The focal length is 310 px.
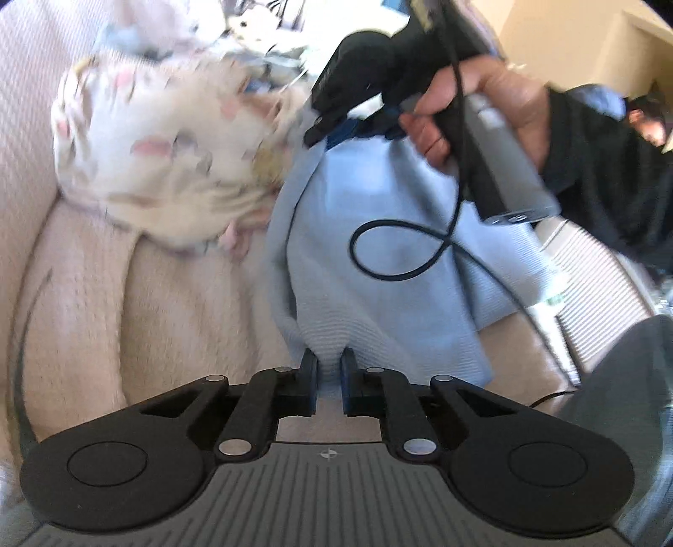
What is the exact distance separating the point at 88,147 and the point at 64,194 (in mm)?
45

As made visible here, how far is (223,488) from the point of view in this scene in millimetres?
47

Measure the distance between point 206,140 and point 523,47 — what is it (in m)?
3.777

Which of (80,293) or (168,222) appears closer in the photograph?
(80,293)

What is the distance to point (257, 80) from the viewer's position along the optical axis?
519 mm

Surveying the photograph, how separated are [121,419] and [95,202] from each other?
222 mm

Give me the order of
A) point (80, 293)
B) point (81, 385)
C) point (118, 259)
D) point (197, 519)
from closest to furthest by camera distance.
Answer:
point (197, 519), point (81, 385), point (80, 293), point (118, 259)

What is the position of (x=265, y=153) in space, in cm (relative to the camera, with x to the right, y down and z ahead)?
(-6.2, -13.0, 29.7)

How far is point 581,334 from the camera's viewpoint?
59.8 cm

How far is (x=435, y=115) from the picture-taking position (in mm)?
164

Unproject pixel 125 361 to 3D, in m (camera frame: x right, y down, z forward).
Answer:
(-0.125, 0.050, 0.163)

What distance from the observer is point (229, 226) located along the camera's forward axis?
0.253 metres

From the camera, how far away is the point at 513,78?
0.126 meters

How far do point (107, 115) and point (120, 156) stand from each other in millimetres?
44

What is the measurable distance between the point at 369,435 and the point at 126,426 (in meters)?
0.170

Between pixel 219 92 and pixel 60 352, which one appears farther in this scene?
pixel 219 92

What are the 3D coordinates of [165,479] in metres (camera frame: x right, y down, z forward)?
(-0.031, 0.038, 0.046)

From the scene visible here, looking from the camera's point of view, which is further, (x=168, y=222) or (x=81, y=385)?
(x=168, y=222)

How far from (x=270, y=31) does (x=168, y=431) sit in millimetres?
1728

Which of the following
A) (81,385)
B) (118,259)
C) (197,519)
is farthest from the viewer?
(118,259)

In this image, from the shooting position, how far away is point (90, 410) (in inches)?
4.92

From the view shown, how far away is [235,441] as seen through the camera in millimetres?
60

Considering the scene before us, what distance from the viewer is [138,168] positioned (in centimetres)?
22.3
